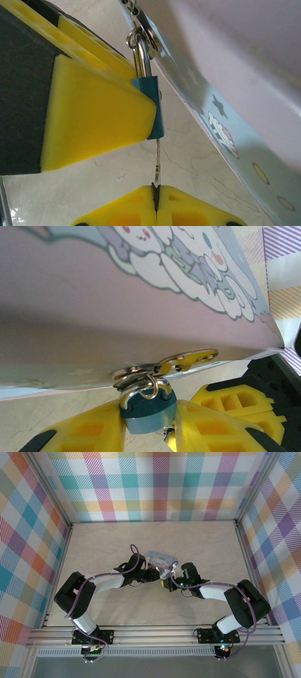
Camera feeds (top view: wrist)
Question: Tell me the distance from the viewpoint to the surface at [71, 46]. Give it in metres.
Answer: 0.070 m

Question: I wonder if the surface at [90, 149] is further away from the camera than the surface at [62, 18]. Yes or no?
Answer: No

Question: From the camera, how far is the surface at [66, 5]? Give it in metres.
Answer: 0.414 m

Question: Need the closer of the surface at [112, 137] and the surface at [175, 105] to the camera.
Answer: The surface at [112, 137]

